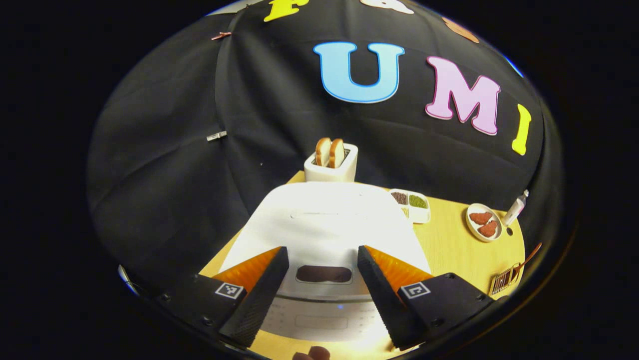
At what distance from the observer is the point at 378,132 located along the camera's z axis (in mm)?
518

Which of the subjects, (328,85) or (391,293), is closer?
(391,293)

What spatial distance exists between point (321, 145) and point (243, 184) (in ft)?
2.014

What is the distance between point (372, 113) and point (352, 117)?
0.237 feet

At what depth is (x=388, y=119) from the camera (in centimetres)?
47.6

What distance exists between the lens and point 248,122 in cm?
63.7

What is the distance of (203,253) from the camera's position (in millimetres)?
690

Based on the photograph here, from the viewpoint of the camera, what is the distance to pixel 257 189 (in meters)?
0.852

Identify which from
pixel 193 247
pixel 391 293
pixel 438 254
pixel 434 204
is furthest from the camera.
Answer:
pixel 193 247

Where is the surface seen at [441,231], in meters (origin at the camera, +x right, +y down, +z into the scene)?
(0.402, 0.178, 0.402)

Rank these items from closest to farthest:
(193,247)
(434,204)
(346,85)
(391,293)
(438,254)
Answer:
(391,293) < (438,254) < (346,85) < (434,204) < (193,247)

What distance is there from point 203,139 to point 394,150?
843mm

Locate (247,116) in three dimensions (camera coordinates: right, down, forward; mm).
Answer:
(-342, -359, 617)

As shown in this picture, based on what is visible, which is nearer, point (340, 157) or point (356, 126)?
point (340, 157)

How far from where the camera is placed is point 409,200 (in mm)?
527

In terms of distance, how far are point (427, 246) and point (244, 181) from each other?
897 millimetres

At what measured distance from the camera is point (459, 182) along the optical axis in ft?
1.609

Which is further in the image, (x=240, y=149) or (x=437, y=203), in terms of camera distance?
(x=240, y=149)

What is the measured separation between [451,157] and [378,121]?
1.084 ft

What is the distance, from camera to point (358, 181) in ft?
2.159

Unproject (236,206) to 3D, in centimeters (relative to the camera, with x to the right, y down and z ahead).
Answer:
(-52.2, 14.9, 87.9)

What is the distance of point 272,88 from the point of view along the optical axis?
0.515m

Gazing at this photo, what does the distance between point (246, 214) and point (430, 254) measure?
3.368ft
